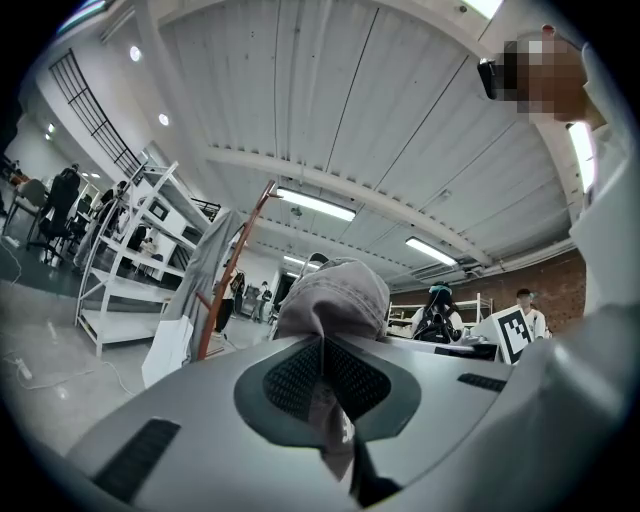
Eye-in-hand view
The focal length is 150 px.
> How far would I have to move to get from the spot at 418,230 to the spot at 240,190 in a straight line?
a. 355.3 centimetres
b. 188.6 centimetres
a.
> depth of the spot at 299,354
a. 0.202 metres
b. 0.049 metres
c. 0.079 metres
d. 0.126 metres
c.
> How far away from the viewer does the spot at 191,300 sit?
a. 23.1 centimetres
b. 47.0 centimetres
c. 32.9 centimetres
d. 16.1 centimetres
b.
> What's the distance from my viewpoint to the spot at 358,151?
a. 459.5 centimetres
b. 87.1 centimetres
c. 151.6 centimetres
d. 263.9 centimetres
c.
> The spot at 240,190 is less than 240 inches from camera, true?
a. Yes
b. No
a.
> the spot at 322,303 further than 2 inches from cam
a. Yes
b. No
a.
